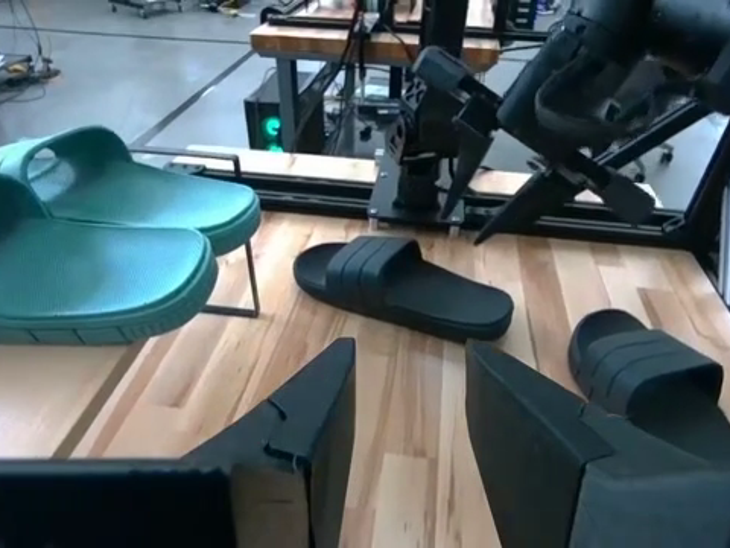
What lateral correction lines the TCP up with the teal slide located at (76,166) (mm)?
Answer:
251 millimeters left.
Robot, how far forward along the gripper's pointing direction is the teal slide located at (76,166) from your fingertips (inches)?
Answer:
12.0 inches.
